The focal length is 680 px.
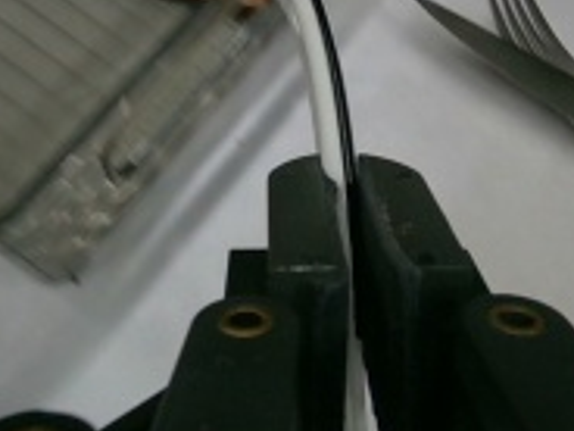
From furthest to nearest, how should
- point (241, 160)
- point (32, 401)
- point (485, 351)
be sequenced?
point (241, 160)
point (32, 401)
point (485, 351)

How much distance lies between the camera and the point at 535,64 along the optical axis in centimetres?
24.1

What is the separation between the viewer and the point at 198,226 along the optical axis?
0.225 metres

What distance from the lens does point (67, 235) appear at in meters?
0.189

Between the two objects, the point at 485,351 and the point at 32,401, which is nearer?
the point at 485,351

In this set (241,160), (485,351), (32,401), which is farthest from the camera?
(241,160)

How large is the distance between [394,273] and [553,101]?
18.7 cm

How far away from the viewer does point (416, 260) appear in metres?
0.075

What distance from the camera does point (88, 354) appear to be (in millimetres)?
211

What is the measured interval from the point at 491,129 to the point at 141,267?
13.3 centimetres

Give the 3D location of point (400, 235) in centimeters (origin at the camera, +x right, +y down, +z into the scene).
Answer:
(1.3, 0.2, 8.0)

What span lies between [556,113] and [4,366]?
209 mm

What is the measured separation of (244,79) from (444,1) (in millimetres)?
86

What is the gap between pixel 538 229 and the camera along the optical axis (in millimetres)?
238

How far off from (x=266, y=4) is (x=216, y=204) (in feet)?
0.222

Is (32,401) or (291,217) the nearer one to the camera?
(291,217)

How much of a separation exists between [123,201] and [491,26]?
0.505 feet

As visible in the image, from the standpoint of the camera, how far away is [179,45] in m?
0.162

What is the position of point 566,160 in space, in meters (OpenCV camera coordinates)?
(0.102, -0.020, 0.246)

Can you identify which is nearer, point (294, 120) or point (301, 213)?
point (301, 213)

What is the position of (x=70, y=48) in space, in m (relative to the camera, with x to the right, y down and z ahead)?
(-0.077, -0.059, 0.233)

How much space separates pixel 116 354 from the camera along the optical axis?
0.212 meters

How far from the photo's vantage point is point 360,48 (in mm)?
249
